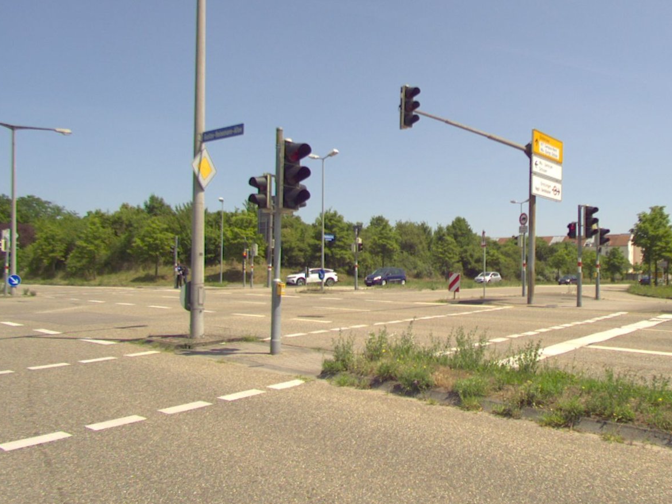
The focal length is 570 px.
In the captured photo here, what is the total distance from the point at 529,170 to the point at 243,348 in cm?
1418

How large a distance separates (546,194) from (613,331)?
32.2 feet

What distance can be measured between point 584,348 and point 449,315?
752 cm

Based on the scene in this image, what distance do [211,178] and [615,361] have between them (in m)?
8.20

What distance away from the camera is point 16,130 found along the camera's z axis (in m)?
32.6

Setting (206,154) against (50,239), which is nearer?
(206,154)

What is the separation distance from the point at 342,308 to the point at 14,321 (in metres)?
10.0

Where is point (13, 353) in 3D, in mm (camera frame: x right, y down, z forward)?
(-5711, 1765, 10934)

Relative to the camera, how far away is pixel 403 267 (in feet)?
254

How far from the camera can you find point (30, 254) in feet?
236

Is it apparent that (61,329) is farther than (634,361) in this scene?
Yes

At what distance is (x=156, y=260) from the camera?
200 feet

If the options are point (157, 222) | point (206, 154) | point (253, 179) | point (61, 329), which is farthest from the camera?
point (157, 222)

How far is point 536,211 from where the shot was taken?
2033 cm

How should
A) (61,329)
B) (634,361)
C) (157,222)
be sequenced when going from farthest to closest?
(157,222)
(61,329)
(634,361)

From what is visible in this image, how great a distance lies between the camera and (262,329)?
14135 mm

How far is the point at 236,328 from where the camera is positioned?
1442 centimetres

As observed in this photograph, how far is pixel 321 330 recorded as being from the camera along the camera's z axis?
44.3 ft

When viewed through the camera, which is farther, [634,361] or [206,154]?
[206,154]

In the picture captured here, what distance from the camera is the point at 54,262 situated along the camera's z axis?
72789 mm

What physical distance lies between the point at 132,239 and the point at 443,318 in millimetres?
56387

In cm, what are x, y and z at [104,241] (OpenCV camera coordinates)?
(-2639, -110, 6954)

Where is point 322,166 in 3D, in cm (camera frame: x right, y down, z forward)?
(-66, -458, 3197)
